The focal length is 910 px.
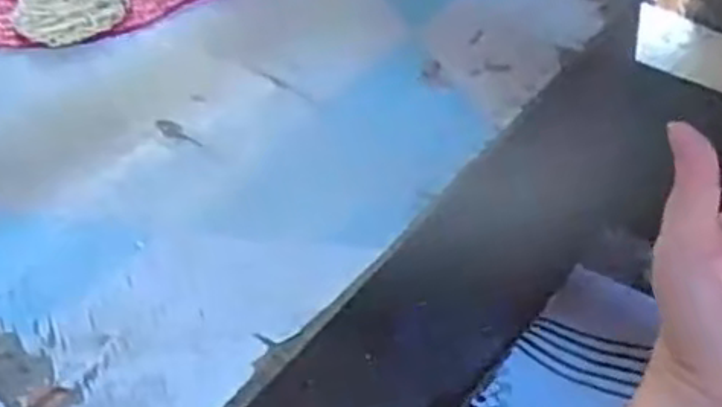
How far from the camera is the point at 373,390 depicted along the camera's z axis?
670 mm

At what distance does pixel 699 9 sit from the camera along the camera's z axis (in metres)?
0.851

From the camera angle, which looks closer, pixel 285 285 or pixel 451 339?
pixel 285 285

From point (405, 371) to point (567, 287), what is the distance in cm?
16.0

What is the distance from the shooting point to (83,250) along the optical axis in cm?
52.1

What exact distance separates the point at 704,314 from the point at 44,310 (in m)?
0.332

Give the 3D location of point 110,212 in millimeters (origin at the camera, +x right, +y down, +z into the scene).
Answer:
(-144, 6, 541)

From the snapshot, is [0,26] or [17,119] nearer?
[17,119]

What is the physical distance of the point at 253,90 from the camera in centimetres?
59.7

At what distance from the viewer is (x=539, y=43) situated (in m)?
0.601

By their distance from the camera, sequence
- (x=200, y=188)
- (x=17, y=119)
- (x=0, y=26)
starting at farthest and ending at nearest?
(x=0, y=26) > (x=17, y=119) > (x=200, y=188)

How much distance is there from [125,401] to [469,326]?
0.336 metres

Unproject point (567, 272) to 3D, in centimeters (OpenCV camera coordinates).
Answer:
(17.2, 5.7, 74.3)

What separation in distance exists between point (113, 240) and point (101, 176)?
0.189ft

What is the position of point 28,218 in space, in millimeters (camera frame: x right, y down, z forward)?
(-191, 9, 543)

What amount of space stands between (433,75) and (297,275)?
179 mm

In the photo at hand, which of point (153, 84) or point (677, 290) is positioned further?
point (153, 84)

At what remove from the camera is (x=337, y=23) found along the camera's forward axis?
0.639 m

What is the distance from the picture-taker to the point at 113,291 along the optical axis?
1.617ft

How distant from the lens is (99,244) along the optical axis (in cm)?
52.2

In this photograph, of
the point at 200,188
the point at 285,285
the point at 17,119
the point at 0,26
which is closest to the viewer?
the point at 285,285

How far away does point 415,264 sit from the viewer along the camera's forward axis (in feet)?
2.312

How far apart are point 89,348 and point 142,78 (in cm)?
21.5
